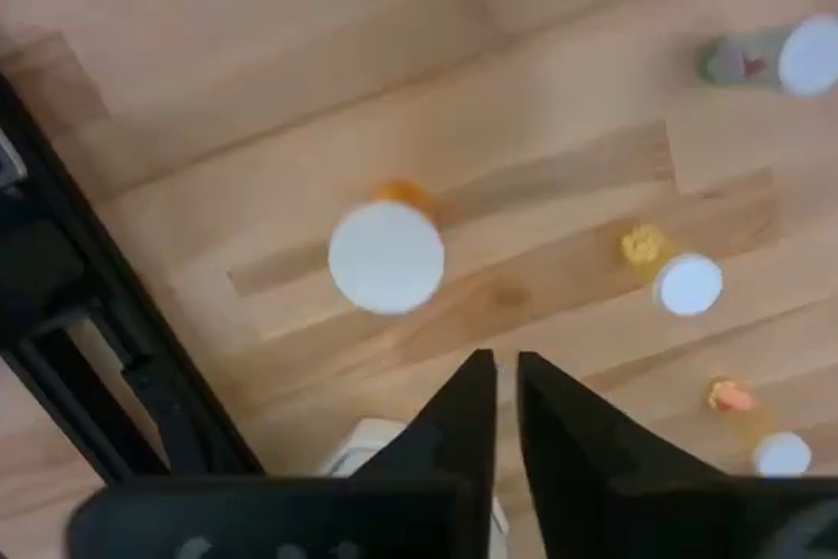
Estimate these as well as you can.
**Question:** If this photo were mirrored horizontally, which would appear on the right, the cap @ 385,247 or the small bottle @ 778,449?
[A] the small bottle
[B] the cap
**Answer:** [B]

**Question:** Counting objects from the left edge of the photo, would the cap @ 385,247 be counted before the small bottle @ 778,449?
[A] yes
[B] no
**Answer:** [A]

